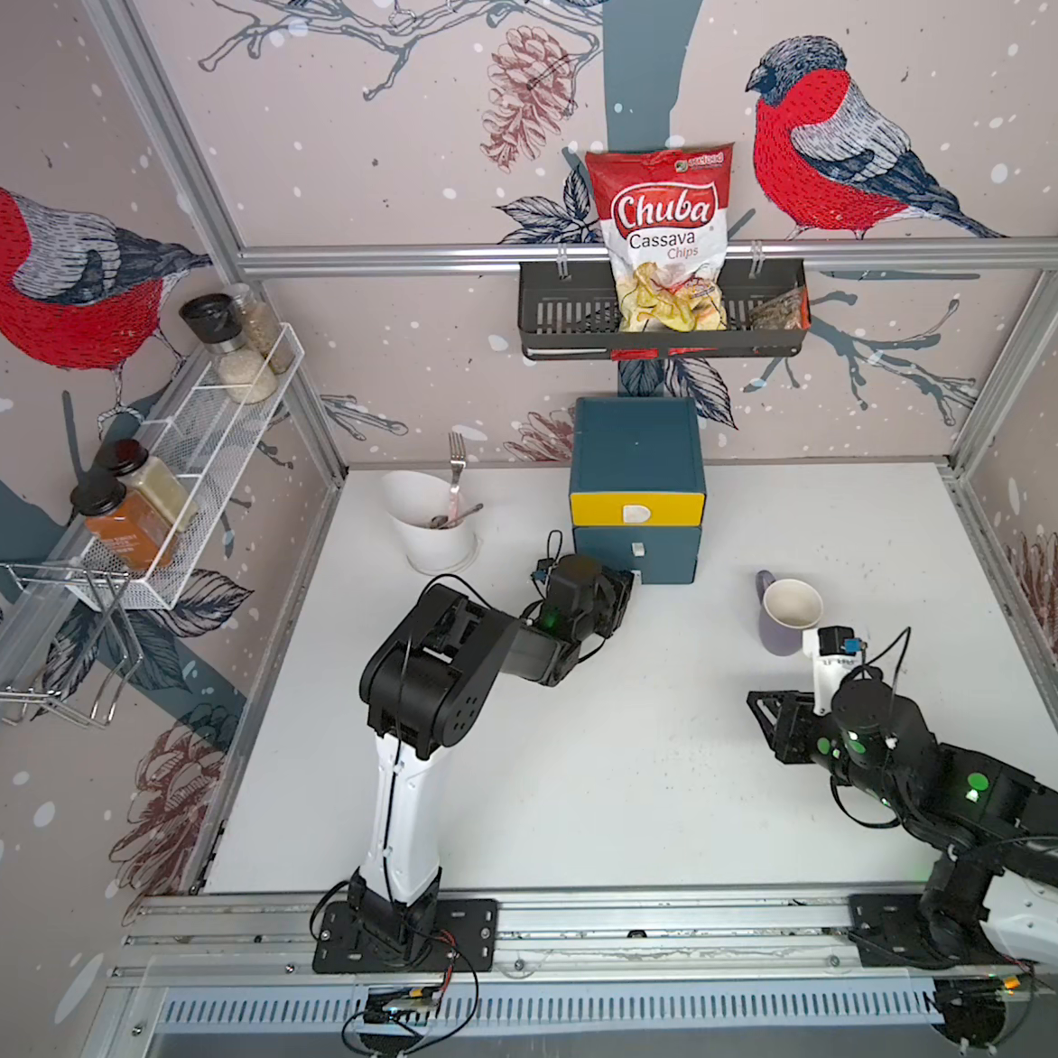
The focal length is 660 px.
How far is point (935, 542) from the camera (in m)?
1.11
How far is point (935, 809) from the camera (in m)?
0.55
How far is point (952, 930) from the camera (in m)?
0.64
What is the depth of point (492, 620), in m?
0.59
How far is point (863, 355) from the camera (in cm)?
113.2
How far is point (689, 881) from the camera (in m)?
0.79
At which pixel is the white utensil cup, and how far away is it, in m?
(449, 544), 1.026 m
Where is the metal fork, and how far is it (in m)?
(459, 450), 1.046 m
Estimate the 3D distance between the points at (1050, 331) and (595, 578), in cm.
81.4
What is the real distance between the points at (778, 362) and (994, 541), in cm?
50.2
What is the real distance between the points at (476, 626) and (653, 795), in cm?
39.0
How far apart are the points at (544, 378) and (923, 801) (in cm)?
86.0
